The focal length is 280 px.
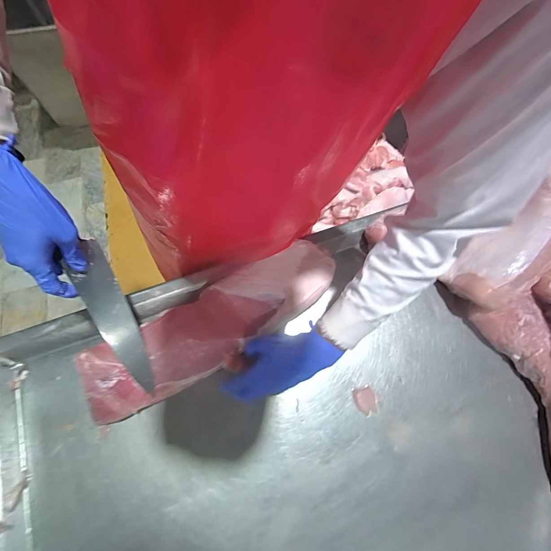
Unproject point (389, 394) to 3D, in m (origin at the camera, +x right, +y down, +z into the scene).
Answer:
(0.207, 0.216, 0.517)

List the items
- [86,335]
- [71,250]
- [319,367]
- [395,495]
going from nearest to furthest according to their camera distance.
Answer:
1. [71,250]
2. [319,367]
3. [395,495]
4. [86,335]

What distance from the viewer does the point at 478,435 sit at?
0.498 m

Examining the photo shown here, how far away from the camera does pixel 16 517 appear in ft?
1.340

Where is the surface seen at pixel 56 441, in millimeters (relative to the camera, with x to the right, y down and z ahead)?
(-346, 262, 450)

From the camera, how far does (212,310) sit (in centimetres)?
48.0

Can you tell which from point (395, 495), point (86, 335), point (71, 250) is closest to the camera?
point (71, 250)

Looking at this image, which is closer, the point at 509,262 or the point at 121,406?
the point at 121,406

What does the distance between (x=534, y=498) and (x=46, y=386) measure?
32.88 inches

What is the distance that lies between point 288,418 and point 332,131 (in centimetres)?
44.9

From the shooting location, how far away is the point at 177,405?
0.475m

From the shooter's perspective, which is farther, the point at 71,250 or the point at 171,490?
the point at 171,490

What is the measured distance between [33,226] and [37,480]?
0.397m

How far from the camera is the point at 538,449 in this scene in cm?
50.6

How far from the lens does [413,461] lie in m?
0.481

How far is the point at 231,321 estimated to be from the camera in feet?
1.568

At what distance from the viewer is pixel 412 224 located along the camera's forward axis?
337 millimetres

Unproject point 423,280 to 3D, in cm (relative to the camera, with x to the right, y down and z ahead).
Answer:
(18.6, 0.7, 35.9)

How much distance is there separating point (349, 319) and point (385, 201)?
1.836ft

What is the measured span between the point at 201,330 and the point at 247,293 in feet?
0.319

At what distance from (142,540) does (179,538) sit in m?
0.053

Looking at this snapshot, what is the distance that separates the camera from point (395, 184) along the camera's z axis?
857 mm

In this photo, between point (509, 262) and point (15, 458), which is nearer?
point (15, 458)
